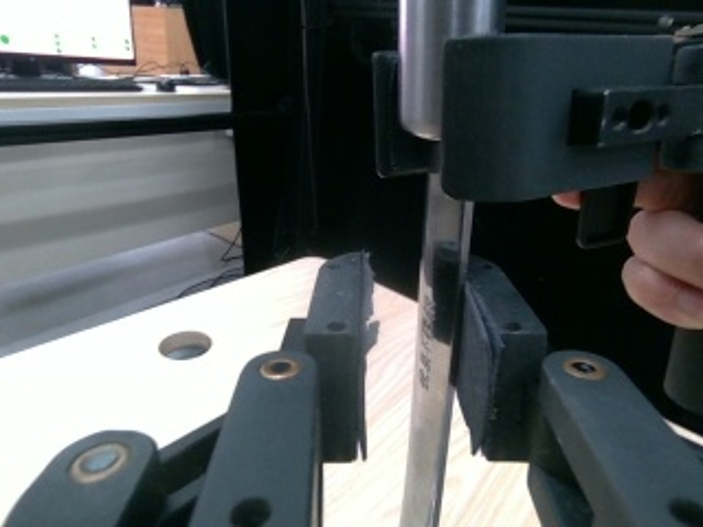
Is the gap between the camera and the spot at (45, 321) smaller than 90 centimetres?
No.

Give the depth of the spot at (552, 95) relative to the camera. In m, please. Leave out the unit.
0.074

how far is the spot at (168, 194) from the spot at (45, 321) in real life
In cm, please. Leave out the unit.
55.5

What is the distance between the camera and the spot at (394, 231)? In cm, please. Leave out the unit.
136.6

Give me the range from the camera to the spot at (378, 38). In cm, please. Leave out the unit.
120.2

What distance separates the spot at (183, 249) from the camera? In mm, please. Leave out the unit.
2069

